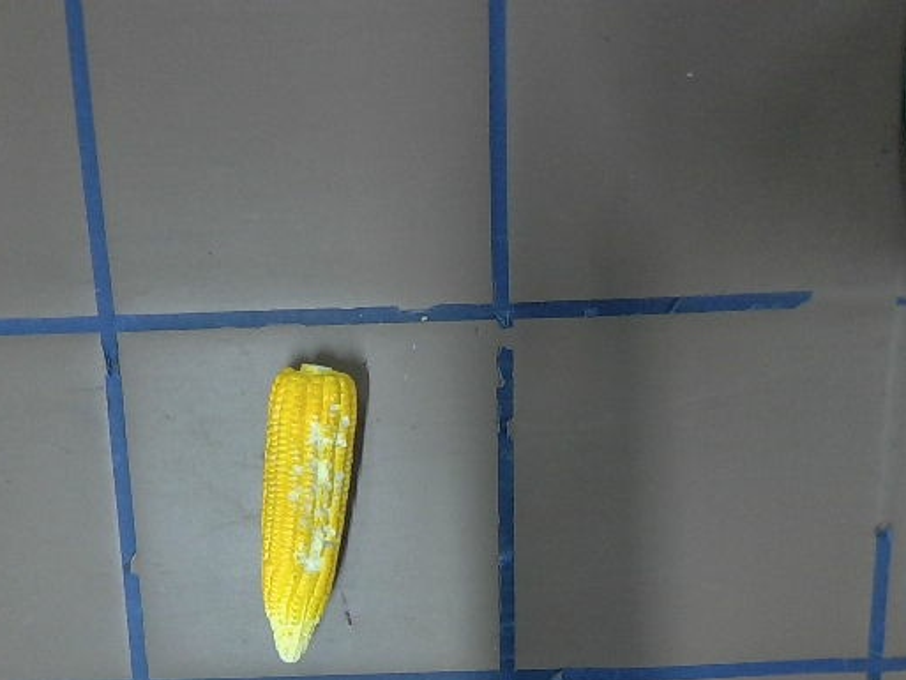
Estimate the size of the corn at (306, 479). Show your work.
Actual size: about 18.4 cm
Edges: (289, 661), (317, 366)
Size in the image = sqrt((317 - 289)^2 + (661 - 366)^2) = 296 px
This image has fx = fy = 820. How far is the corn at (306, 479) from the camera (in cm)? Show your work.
Depth = focal length * actual size / size in the image = 820 * 18.4 / 296 = 51.0 cm
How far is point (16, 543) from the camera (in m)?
0.523
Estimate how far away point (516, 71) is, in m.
0.469
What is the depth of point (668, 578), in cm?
52.6
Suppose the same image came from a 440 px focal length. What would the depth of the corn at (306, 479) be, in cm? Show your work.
Depth = focal length * actual size / size in the image = 440 * 18.4 / 296 = 27.4 cm
